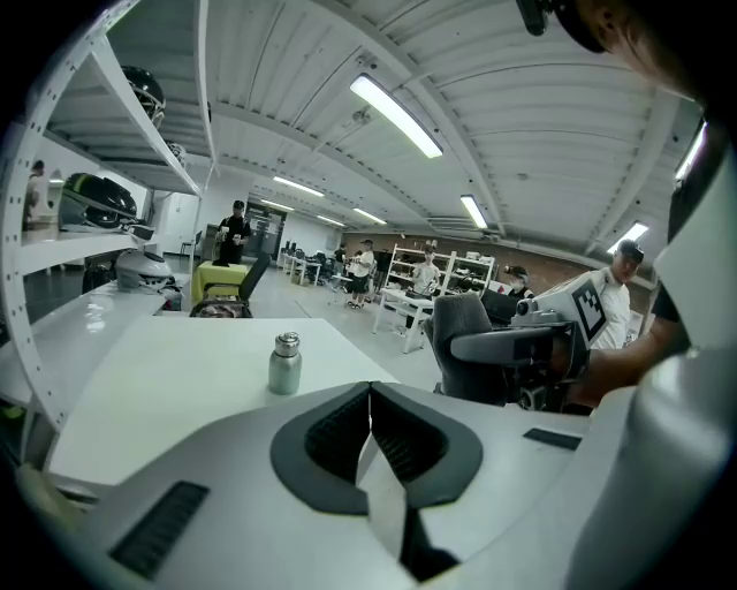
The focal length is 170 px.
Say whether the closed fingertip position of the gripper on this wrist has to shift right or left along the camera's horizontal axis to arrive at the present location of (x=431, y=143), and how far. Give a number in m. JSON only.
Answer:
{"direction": "right", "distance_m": 0.670}

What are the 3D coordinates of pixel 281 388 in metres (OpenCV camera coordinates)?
(-0.192, 0.206, 0.347)

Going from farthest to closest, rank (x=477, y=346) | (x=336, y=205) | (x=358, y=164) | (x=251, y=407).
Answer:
1. (x=336, y=205)
2. (x=358, y=164)
3. (x=251, y=407)
4. (x=477, y=346)

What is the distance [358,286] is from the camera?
13.224 feet

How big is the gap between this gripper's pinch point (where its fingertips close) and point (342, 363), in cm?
47.6

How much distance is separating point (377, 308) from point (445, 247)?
2.52 meters

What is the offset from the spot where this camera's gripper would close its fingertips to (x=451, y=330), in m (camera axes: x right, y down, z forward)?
(0.075, -0.023, 0.047)

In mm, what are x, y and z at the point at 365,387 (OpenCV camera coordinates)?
(0, 54, 99)

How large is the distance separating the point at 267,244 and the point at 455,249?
5.69 m

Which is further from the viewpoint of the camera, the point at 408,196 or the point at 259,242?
the point at 259,242

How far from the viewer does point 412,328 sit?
7.752 ft

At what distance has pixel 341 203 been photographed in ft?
15.16

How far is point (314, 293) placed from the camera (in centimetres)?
456.7

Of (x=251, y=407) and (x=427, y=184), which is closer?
(x=251, y=407)

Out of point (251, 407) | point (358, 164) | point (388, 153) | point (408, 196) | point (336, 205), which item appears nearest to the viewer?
point (251, 407)

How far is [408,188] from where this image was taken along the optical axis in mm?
3278

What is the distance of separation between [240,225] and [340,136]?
206.3 cm

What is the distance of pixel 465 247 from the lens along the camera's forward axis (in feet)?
13.43

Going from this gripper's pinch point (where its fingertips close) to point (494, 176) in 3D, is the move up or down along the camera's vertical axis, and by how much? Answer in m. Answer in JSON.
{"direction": "up", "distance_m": 1.844}

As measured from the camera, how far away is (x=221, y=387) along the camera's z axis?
300mm

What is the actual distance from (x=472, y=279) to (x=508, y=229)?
1512 millimetres

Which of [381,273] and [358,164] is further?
[381,273]

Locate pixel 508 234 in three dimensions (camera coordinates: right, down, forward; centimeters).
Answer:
(341.0, -153.5, 336.9)

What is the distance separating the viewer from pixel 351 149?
2.35 metres

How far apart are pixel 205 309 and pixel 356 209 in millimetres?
4457

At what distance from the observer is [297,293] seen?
4.21 m

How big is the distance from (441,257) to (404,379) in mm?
3546
